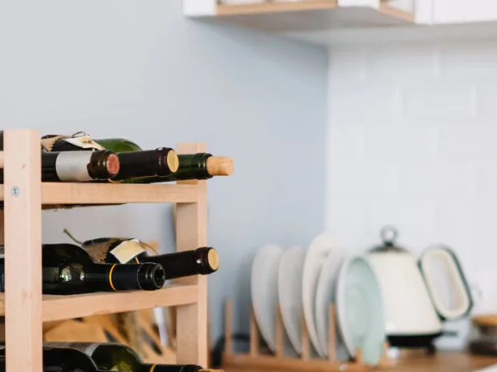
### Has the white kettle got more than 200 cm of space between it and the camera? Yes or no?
yes

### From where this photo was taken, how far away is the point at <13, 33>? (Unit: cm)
about 233 cm

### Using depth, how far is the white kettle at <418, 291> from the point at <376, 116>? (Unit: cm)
about 39 cm

